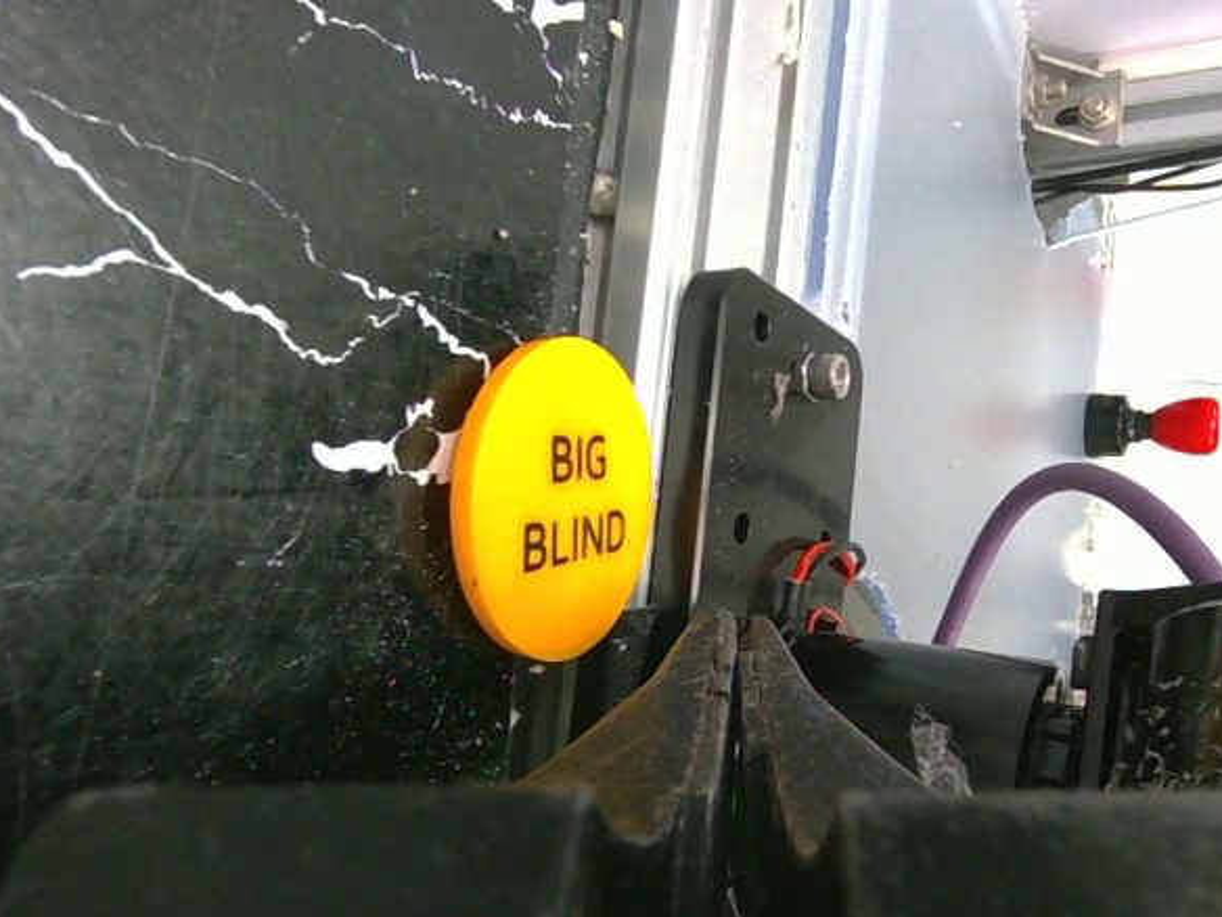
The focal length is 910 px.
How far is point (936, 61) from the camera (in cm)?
28.5
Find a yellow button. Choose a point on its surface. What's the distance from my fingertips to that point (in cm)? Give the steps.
Where the fingertips would meet: pixel (733, 619), depth ≈ 14.9 cm
Yellow button: pixel (551, 476), depth ≈ 13.2 cm
Ahead = object depth - fingertip depth = 13.2 - 14.9 = -1.7 cm
Right of the fingertips ≈ -2.6 cm
Down from the fingertips ≈ -2.3 cm
Distance = √(ahead² + right² + down²) = √((-1.7)² + (-2.6)² + (-2.3)²) = 3.9 cm
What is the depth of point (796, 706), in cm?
9.6
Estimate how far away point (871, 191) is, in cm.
24.6
